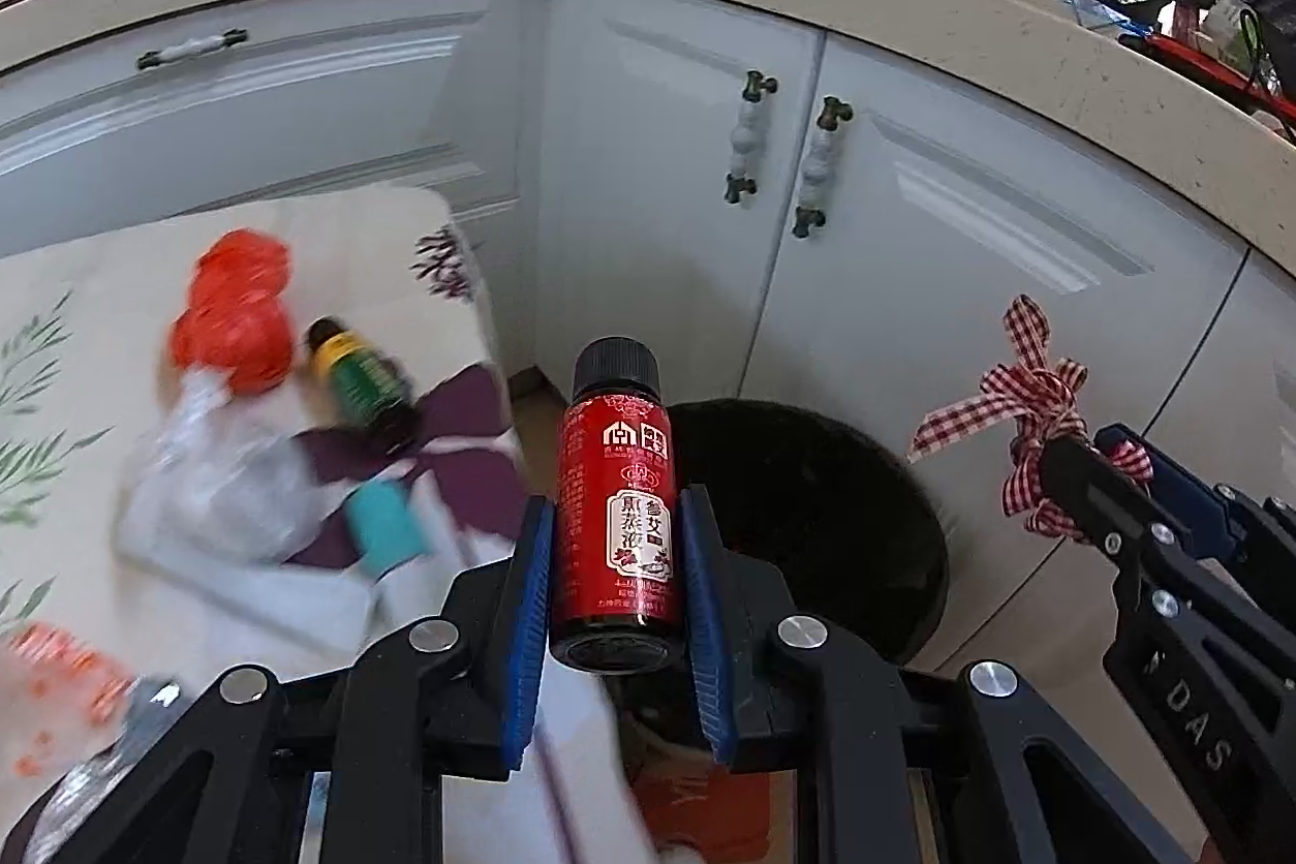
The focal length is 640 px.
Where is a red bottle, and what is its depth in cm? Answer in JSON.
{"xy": [615, 612], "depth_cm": 9.4}
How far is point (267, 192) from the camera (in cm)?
60.7
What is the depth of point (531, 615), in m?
0.087
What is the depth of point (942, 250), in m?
0.404
